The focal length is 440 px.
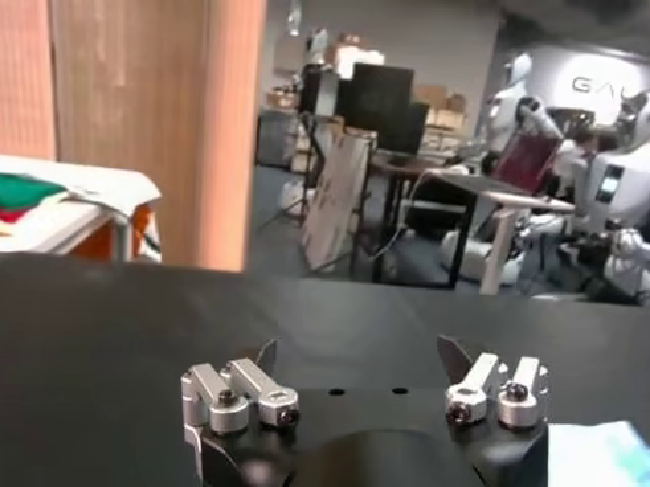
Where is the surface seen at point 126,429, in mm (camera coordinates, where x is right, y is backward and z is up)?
(-141, -314, -133)

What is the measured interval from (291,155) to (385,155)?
321.5cm

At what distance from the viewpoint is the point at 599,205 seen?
1.866 meters

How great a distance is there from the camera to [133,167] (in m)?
1.743

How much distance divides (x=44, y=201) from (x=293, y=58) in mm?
5690

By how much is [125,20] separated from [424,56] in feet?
16.941

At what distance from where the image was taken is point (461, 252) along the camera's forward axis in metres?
2.548

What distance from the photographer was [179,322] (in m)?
0.458

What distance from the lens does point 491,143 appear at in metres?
2.951

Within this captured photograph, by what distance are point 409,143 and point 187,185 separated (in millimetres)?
2049

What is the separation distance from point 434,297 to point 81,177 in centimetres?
75.3

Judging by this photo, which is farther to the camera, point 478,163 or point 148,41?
point 478,163

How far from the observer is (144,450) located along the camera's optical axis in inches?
11.74

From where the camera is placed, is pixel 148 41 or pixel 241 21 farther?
pixel 148 41

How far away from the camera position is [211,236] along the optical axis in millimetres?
1823

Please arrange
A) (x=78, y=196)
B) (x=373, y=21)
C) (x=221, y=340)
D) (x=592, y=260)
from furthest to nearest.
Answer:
(x=373, y=21) → (x=592, y=260) → (x=78, y=196) → (x=221, y=340)

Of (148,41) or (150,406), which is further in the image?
(148,41)

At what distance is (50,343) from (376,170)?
7.181 feet

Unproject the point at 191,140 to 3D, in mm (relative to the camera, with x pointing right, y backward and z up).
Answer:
(-555, -1835, 427)

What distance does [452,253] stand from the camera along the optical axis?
3.175 m

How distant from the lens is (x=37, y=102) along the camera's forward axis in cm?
155.4

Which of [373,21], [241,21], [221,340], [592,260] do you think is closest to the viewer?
[221,340]

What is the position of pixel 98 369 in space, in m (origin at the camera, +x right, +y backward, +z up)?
(-0.189, -0.370, -0.106)
